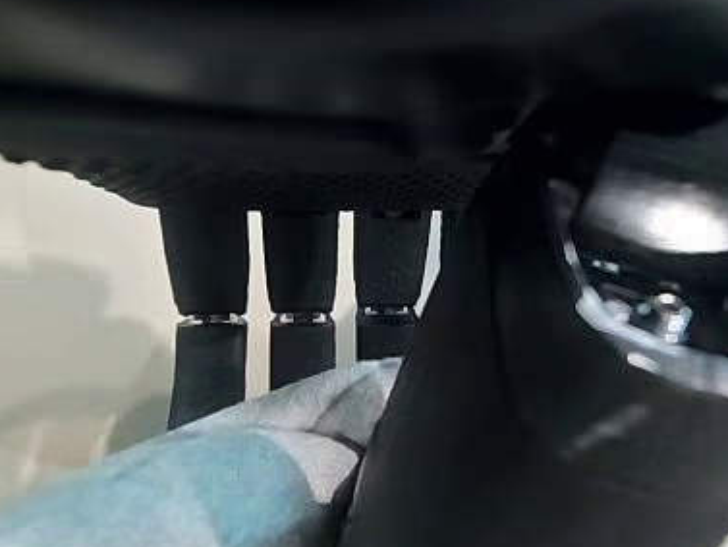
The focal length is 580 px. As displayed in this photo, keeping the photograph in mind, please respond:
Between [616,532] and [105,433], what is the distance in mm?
183

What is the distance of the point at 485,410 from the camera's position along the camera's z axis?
6.7 cm

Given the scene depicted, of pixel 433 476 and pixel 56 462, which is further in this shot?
pixel 56 462

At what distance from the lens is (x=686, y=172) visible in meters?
0.065

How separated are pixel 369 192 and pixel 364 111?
0.091 feet

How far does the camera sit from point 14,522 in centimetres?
8.4

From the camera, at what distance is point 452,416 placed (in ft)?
0.235

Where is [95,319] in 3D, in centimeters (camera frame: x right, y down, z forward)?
(-9.9, 1.7, 21.5)

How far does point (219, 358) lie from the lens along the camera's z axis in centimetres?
13.6

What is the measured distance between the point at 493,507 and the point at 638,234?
3.6cm

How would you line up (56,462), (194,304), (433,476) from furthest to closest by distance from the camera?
(56,462) > (194,304) > (433,476)

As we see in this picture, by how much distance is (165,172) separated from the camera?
0.078 metres

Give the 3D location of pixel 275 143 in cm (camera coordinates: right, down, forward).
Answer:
(-1.1, -1.5, 6.9)

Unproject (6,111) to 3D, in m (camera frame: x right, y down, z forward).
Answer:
(-0.037, -0.017, 0.061)

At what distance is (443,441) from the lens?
73mm

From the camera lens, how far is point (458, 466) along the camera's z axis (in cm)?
7.1

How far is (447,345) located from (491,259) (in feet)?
0.041

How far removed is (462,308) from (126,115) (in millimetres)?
44

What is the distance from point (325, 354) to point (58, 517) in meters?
0.079

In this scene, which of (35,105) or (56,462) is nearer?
(35,105)

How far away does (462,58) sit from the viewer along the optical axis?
56mm

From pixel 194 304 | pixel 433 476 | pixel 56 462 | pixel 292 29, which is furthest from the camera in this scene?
pixel 56 462

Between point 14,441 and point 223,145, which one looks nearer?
point 223,145
